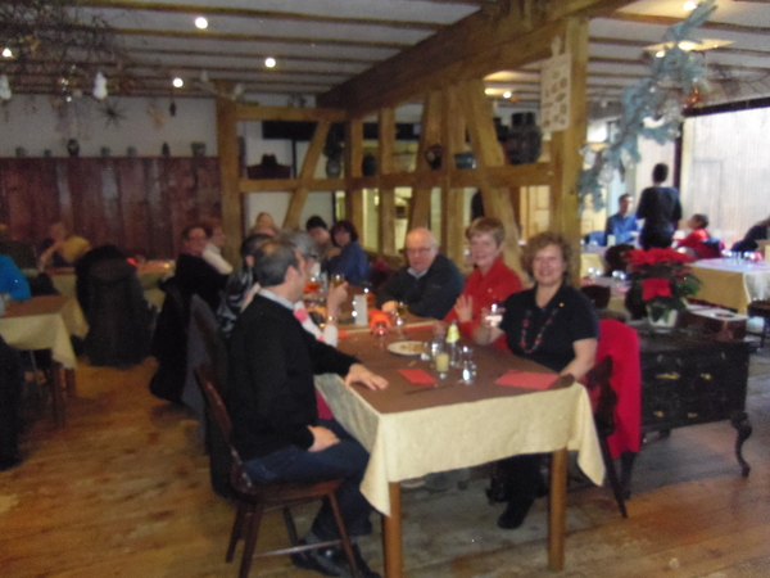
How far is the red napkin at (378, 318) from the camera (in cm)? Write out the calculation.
Edge pixels: (368, 319), (391, 319)
Actual size ≈ 12.8 cm
Size in the image = 391 - 368 = 23 px
Focal length ≈ 620 px
Depth = focal length × actual size / size in the image = 620 × 12.8 / 23 = 345.0 cm
